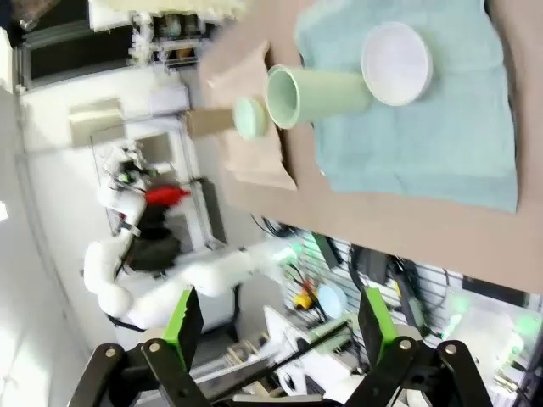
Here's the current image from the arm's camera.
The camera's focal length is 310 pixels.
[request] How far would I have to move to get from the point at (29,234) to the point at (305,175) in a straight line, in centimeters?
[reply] around 366.1 cm
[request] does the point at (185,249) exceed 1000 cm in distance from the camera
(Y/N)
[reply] N
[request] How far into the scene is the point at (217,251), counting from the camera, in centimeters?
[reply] around 463.2 cm
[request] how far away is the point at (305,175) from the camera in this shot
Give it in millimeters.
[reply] around 726 mm
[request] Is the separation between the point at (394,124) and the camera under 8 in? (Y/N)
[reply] N
